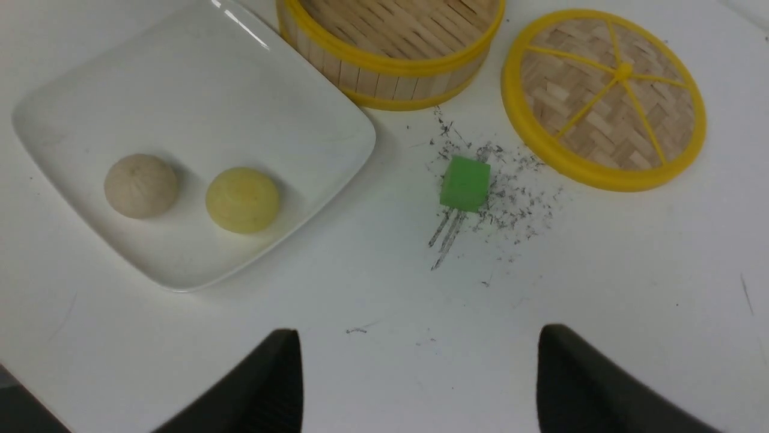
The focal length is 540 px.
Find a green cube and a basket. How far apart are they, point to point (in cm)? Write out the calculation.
Green cube: at (465, 178), depth ≈ 44.7 cm
Basket: at (399, 50), depth ≈ 45.0 cm
Gap in the image plane ≈ 11.9 cm
Depth gap = 45.0 − 44.7 = 0.3 cm
Total distance = √(gap in the image plane² + depth gap²) = √(11.9² + 0.3²) = 11.9 cm
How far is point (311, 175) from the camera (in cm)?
46.2
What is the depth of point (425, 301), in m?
0.432
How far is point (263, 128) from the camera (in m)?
0.474
